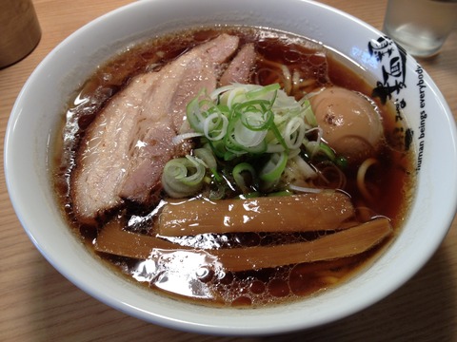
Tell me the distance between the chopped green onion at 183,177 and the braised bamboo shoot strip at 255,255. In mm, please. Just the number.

50

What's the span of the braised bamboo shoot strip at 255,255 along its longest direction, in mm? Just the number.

132

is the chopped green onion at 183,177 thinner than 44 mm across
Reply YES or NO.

YES.

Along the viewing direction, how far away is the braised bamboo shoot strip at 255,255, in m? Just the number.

0.289

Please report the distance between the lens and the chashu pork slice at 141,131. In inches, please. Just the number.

12.8

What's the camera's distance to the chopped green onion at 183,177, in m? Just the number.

0.303

